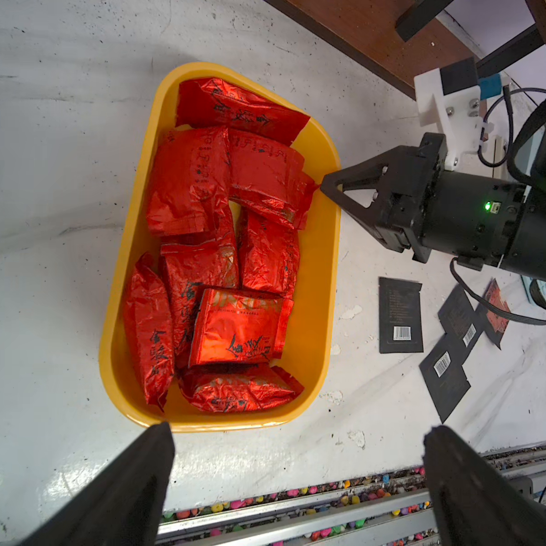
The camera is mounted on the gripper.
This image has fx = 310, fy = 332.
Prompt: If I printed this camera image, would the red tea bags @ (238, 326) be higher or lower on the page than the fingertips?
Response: higher

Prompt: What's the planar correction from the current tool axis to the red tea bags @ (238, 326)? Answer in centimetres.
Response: 5 to the left, then 6 down

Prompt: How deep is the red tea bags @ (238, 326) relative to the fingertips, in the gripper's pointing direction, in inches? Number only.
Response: 5

